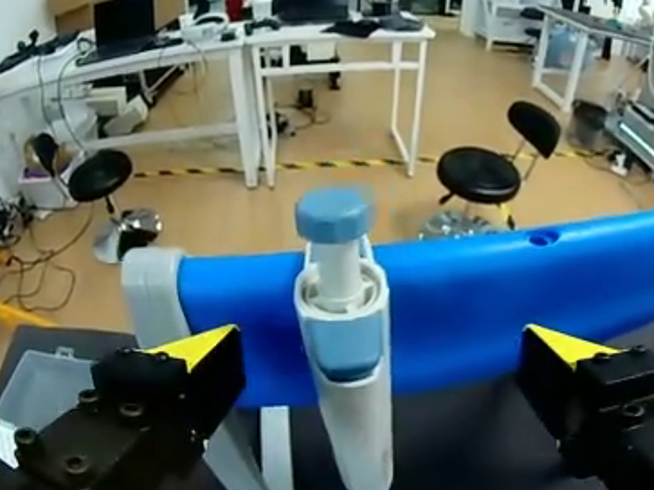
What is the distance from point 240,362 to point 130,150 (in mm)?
2564

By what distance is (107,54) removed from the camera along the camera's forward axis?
138.3 cm

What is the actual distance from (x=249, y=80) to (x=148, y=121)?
1242 millimetres

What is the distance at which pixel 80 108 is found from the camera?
2098mm

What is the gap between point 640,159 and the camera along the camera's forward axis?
1.85 meters

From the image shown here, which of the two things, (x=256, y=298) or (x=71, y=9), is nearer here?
(x=256, y=298)

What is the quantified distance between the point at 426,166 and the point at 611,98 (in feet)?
7.88

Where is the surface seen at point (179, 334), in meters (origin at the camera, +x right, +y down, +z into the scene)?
(-0.052, 0.032, 0.124)

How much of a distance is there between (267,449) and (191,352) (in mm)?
270

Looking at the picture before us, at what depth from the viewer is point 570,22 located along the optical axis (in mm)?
1973

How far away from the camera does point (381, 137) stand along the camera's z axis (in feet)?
7.21

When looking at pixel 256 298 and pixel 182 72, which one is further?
pixel 182 72

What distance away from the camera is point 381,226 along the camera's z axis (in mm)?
1667

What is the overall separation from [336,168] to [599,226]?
1909 mm

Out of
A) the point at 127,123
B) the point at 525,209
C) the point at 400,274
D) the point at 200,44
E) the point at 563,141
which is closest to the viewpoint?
the point at 400,274

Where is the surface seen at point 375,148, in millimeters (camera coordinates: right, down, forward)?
(273, -546, 2111)

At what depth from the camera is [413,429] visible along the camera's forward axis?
327mm

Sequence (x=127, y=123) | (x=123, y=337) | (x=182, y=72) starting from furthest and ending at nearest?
(x=182, y=72) → (x=127, y=123) → (x=123, y=337)

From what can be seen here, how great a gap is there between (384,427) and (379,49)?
3.86m

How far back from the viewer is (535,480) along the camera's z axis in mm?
268

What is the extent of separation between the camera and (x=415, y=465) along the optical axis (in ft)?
0.99

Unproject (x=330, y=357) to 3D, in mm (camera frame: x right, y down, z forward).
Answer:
(0, 30, 100)

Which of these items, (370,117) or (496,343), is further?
(370,117)
